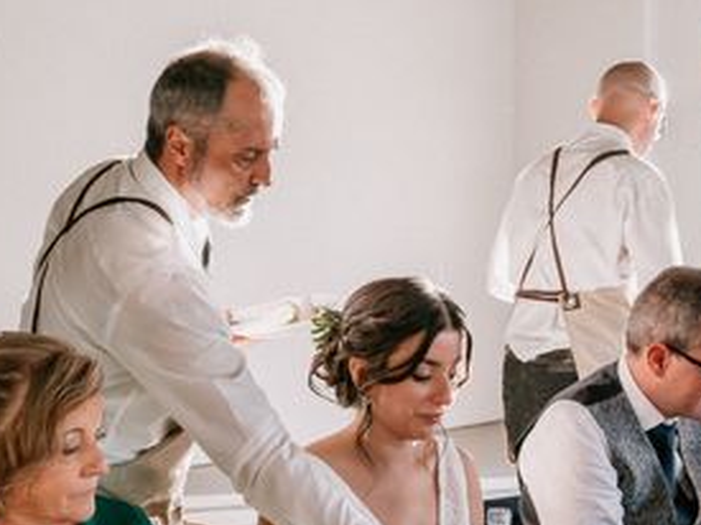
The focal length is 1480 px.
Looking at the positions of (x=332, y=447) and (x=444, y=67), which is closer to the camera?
(x=332, y=447)

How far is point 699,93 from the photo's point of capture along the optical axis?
7.79m

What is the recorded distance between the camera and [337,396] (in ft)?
9.04

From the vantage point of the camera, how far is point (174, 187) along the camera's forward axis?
2882 mm

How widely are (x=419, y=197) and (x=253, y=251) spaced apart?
1220mm

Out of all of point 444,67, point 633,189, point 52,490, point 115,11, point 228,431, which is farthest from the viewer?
point 444,67

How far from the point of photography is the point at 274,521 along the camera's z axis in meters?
2.48

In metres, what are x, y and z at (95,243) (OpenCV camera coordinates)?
(-0.46, -0.03, 2.70)

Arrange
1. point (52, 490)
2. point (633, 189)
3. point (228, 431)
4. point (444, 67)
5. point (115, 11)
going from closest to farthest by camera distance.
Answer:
point (52, 490)
point (228, 431)
point (633, 189)
point (115, 11)
point (444, 67)

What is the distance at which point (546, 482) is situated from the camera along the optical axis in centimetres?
287

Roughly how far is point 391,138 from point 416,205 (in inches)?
16.4

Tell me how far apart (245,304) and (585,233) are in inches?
107

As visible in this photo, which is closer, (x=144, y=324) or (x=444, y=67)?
(x=144, y=324)

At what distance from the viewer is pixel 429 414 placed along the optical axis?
2.65m

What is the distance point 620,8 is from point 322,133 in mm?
1774

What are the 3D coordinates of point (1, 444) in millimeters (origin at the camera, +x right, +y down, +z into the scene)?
(-484, 254, 2087)

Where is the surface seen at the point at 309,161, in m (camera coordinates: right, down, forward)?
(-0.22, -0.54, 8.03)

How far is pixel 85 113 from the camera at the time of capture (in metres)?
7.15

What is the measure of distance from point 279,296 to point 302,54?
1291mm

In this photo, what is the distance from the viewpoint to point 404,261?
850cm

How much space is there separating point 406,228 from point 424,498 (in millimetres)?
5771

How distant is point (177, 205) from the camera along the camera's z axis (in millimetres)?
2864

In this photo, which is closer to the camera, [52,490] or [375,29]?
[52,490]
